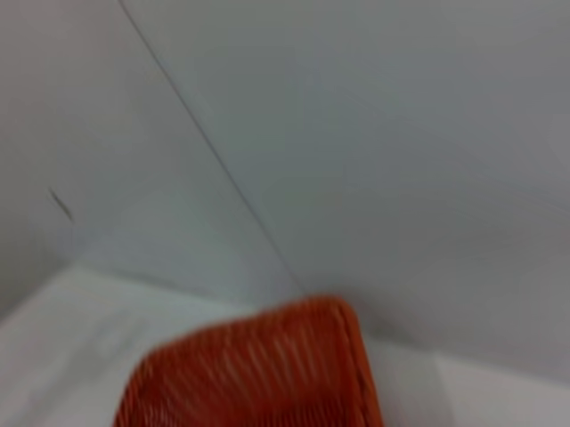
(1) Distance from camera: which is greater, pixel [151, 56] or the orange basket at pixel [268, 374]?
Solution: the orange basket at pixel [268, 374]
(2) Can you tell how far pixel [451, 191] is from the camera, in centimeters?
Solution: 30 cm, roughly.
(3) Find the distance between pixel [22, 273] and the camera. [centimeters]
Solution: I'd say 96 cm.
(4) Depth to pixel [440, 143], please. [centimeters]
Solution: That's 28 cm.
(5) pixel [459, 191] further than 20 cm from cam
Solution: Yep.
